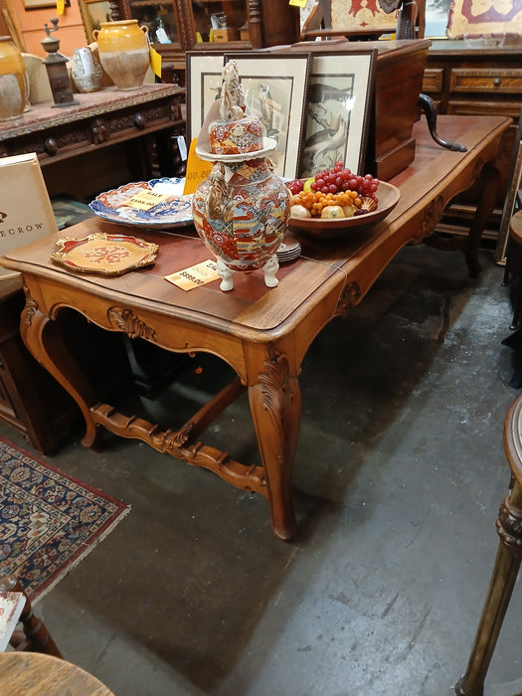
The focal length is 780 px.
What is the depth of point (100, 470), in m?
2.42
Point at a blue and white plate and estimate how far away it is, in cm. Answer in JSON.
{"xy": [151, 216], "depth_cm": 216.9}
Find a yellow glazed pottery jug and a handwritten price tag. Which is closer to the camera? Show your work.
Yellow glazed pottery jug: at (123, 52), depth ≈ 303.8 cm
Handwritten price tag: at (195, 169), depth ≈ 210.2 cm
Compare the depths: 210.2 < 303.8
Answer: handwritten price tag
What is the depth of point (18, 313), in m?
2.29
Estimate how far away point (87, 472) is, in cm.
241.8
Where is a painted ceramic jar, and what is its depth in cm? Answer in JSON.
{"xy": [243, 218], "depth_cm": 172.5}
